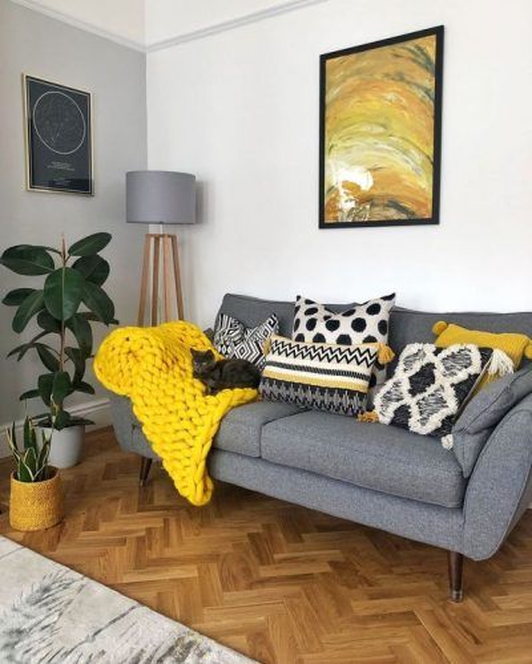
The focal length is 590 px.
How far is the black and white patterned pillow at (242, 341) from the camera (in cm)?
301.0
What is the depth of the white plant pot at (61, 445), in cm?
310.2
